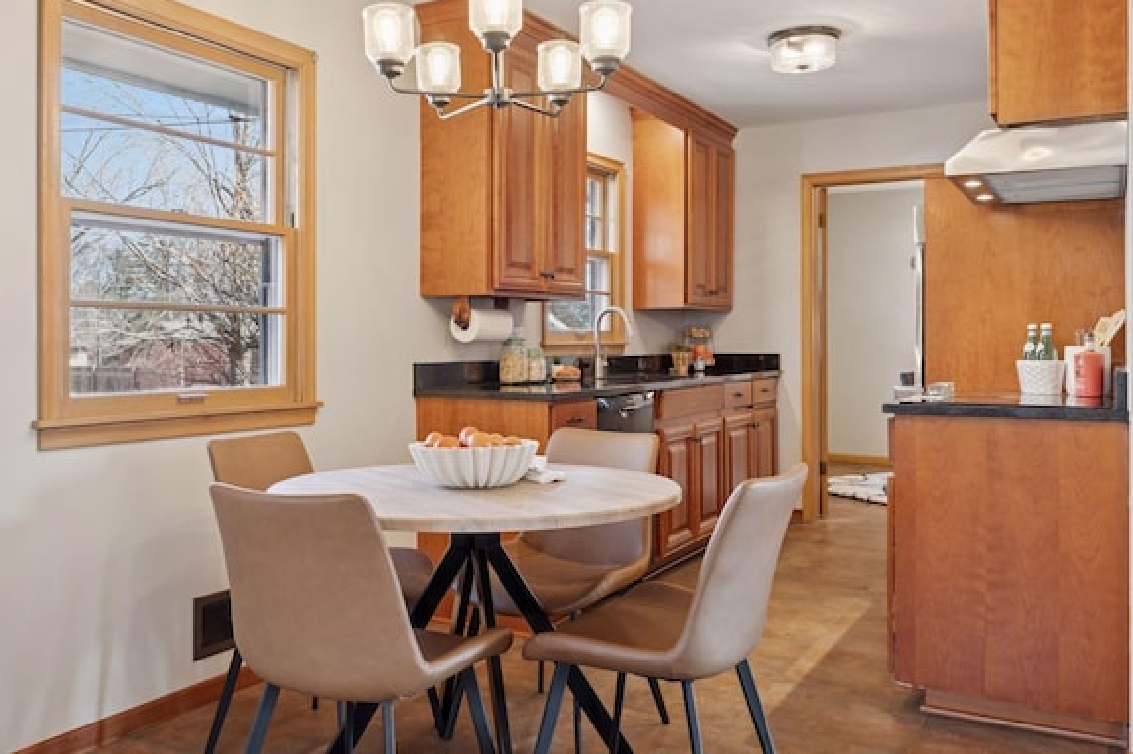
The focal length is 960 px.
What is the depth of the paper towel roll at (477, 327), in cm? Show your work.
Edge pixels: (449, 326), (514, 324)
Physical size ≈ 27.2 cm
Apparent size = √((514 - 449)² + (326 - 324)²) = 65 px
Distance = focal length × physical size / apparent size = 960 × 27.2 / 65 = 401.7 cm
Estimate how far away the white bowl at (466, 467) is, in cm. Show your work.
Edge pixels: (410, 456), (537, 452)
Physical size ≈ 30.1 cm
Apparent size = √((537 - 410)² + (456 - 452)²) = 127 px
Distance = focal length × physical size / apparent size = 960 × 30.1 / 127 = 227.5 cm
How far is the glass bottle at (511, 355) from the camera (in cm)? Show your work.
Edge pixels: (513, 332), (513, 385)
Physical size ≈ 23.3 cm
Apparent size = 385 - 332 = 53 px
Distance = focal length × physical size / apparent size = 960 × 23.3 / 53 = 422.0 cm
